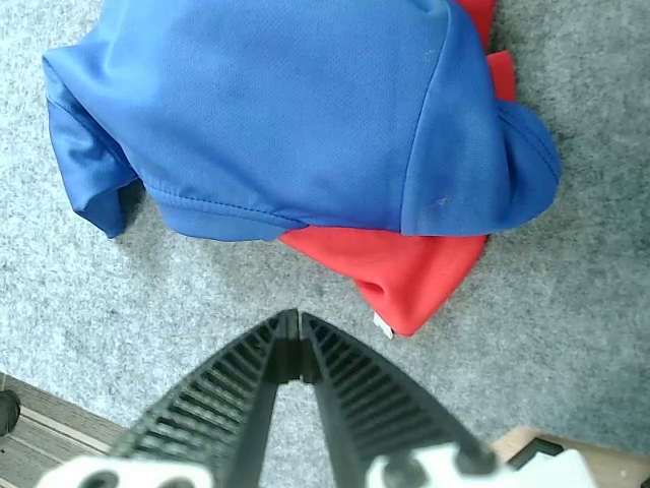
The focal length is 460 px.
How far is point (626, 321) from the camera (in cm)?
22.8
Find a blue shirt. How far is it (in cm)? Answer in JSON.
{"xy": [296, 113], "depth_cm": 19.8}
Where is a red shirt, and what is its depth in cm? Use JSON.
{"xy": [416, 275], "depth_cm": 23.6}
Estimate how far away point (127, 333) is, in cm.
32.6
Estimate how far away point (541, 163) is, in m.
0.207
